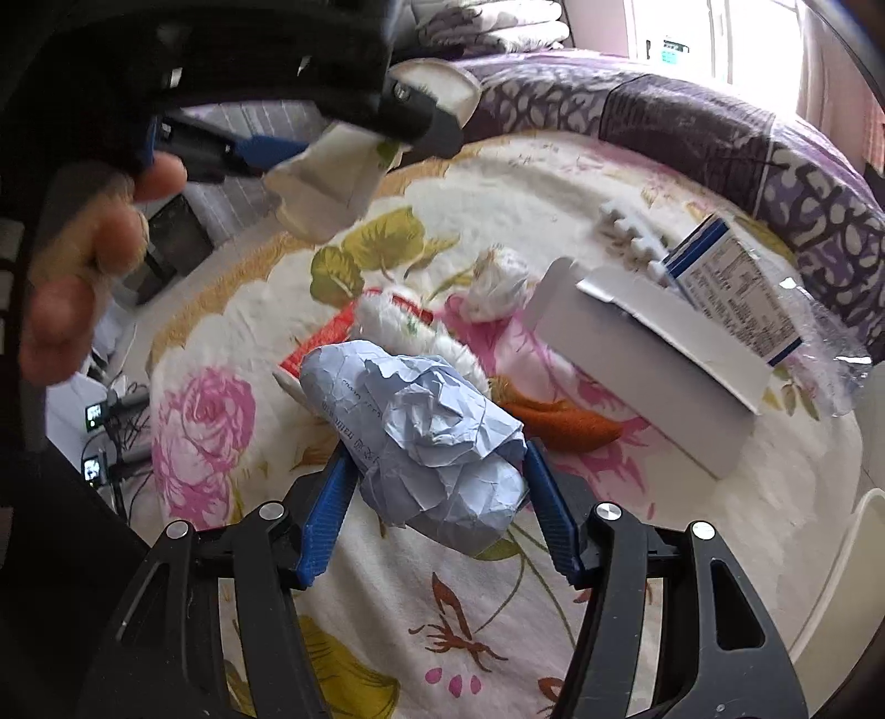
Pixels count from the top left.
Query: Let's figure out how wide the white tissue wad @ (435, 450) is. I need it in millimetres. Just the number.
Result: 48
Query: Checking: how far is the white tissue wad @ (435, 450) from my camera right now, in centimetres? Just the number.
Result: 9.0
